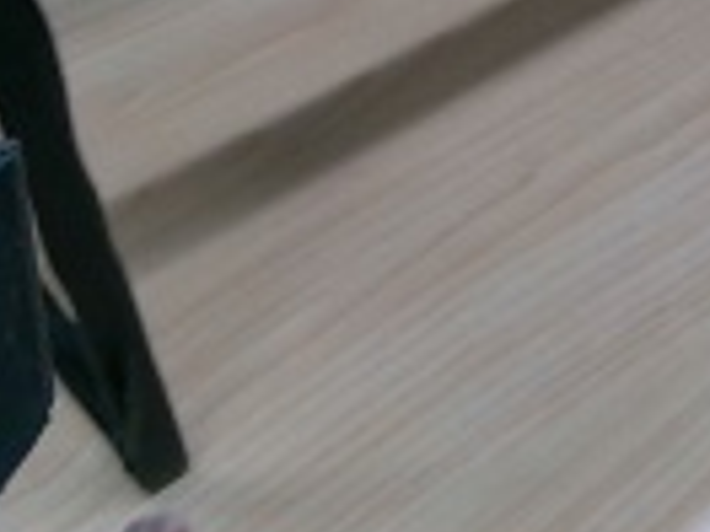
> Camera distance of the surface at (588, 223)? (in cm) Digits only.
34.6
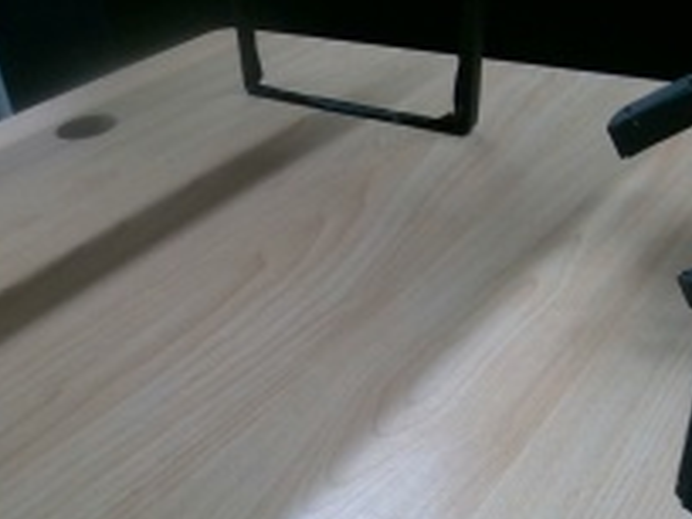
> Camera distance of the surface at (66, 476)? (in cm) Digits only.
26.6
